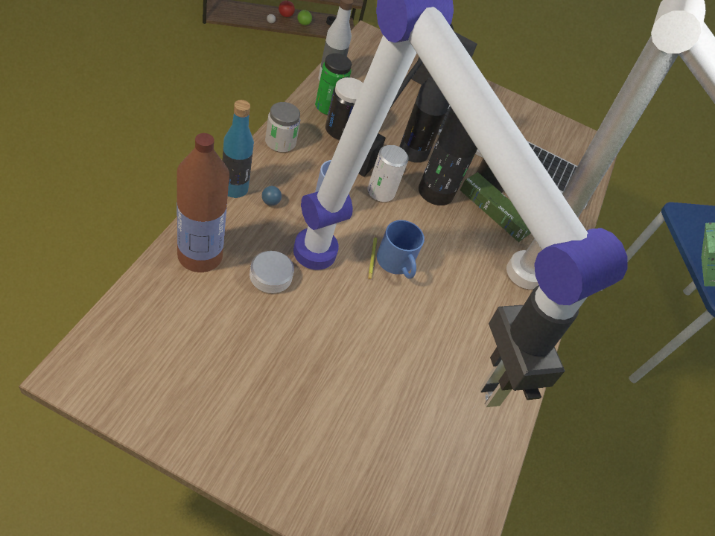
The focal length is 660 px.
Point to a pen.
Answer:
[372,257]

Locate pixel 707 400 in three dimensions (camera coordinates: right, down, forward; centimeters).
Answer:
(120.6, 45.8, 227.5)

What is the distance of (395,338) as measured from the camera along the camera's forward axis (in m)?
1.297

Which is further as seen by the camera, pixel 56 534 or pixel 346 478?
pixel 56 534

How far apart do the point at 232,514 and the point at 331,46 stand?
4.010 ft

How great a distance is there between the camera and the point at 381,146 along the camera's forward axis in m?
1.529

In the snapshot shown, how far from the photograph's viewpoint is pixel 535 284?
1.429m

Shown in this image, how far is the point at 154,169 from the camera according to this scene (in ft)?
7.757

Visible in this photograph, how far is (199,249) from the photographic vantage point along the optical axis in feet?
4.039

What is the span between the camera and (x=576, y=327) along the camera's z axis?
234.4 centimetres

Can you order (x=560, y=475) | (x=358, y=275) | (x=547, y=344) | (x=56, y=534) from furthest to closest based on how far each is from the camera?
(x=560, y=475) > (x=56, y=534) > (x=358, y=275) > (x=547, y=344)

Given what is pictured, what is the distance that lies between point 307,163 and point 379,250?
29.9 cm

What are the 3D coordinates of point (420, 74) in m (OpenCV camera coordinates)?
(0.170, -0.523, 1.778)

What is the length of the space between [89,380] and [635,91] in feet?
3.335

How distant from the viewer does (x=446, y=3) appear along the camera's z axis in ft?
2.791

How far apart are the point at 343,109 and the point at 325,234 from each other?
0.380 metres

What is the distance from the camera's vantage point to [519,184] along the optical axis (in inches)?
29.97
